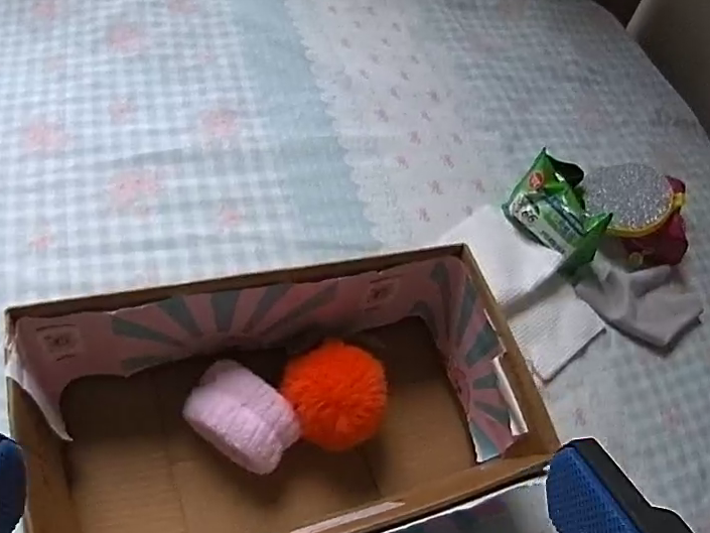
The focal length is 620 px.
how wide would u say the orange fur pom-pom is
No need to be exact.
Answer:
7 centimetres
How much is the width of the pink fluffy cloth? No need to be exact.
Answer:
7 centimetres
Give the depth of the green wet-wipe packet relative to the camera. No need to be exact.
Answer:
53 centimetres
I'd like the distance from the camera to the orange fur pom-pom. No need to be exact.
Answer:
40 centimetres
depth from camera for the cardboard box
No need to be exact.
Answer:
39 centimetres
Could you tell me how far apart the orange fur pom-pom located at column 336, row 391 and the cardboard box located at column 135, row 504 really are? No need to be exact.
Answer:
16 centimetres
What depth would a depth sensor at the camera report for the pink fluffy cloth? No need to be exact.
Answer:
40 centimetres
